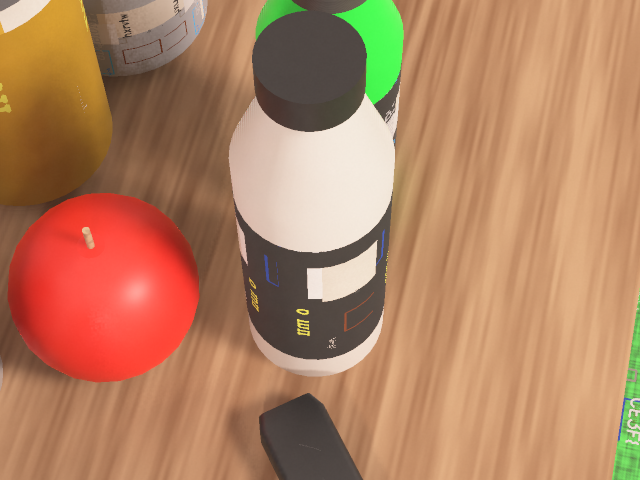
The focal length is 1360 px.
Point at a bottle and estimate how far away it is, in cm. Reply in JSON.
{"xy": [312, 196], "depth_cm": 37.8}
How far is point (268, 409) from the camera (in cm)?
47.5
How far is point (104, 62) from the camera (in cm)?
52.8
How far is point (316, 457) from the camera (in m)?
0.451
